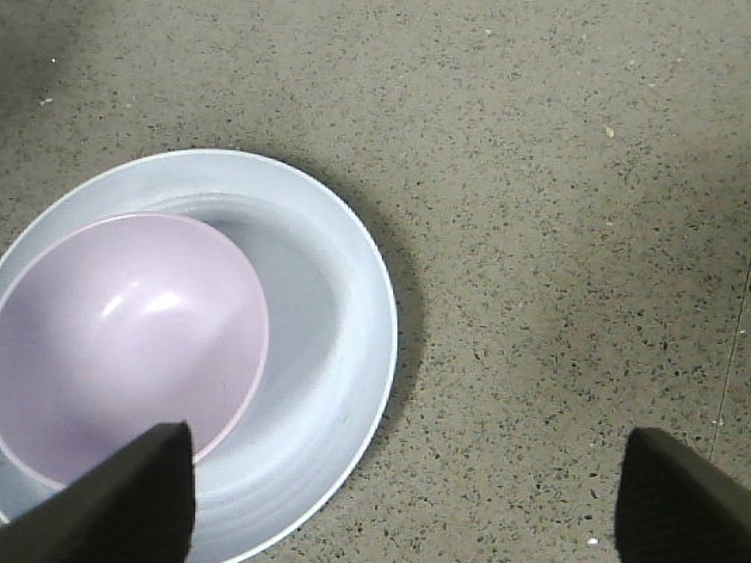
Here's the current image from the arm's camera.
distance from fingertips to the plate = 24 cm
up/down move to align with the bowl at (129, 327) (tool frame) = 8 cm down
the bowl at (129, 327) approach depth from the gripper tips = 25 cm
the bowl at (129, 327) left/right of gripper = left
